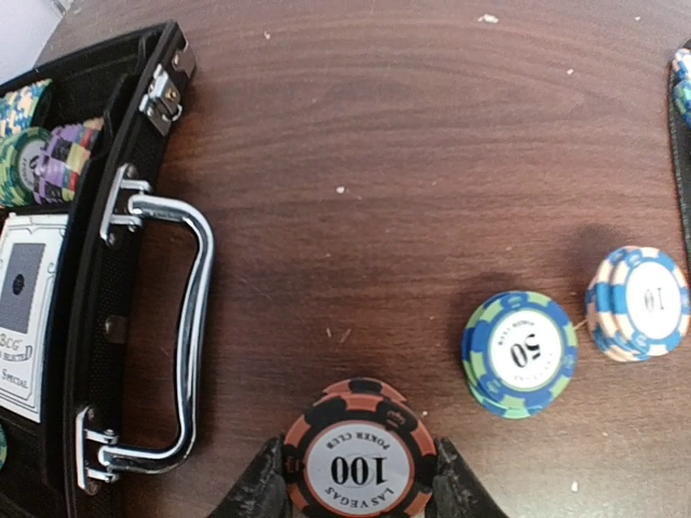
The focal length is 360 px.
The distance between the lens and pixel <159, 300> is 13.6 cm.
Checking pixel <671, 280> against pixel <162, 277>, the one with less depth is pixel <671, 280>.
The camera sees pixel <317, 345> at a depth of 12.8 cm.
